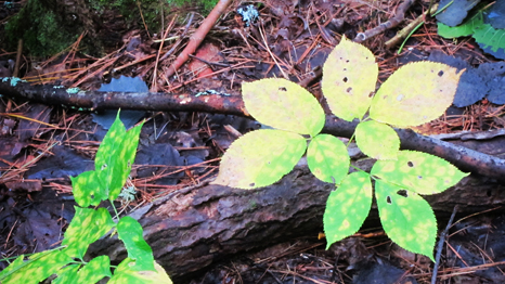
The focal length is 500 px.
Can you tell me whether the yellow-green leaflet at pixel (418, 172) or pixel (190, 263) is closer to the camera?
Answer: The yellow-green leaflet at pixel (418, 172).
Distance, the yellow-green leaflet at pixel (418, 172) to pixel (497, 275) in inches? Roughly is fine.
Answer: Roughly 8 inches.
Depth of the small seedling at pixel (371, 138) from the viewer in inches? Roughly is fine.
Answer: Roughly 12 inches.
